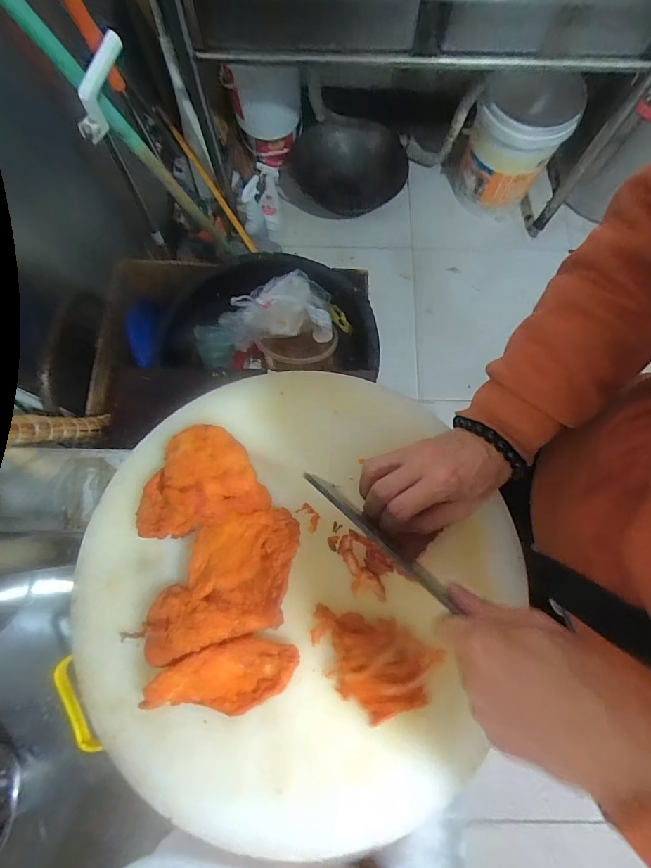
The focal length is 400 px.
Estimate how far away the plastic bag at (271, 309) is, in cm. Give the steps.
Edges: (222, 316), (331, 316)
Real size ≈ 21.3 cm
Apparent size = 331 − 222 = 109 px
Distance from the camera = focal length × real size ÷ apparent size = 400 × 21.3 ÷ 109 = 78.2 cm
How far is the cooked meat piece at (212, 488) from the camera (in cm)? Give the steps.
Edges: (140, 499), (271, 499)
Real size ≈ 12.3 cm
Apparent size = 271 − 140 = 131 px
Distance from the camera = focal length × real size ÷ apparent size = 400 × 12.3 ÷ 131 = 37.6 cm
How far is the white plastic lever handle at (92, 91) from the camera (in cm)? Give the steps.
Edges: (111, 29), (92, 143)
Real size ≈ 18.3 cm
Apparent size = √((111 − 92)² + (143 − 29)²) = 116 px
Distance from the camera = focal length × real size ÷ apparent size = 400 × 18.3 ÷ 116 = 63.1 cm
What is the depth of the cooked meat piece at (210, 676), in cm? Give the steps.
Edges: (140, 706), (299, 659)
Real size ≈ 14.1 cm
Apparent size = √((299 − 140)² + (706 − 659)²) = 166 px
Distance from the camera = focal length × real size ÷ apparent size = 400 × 14.1 ÷ 166 = 34.0 cm
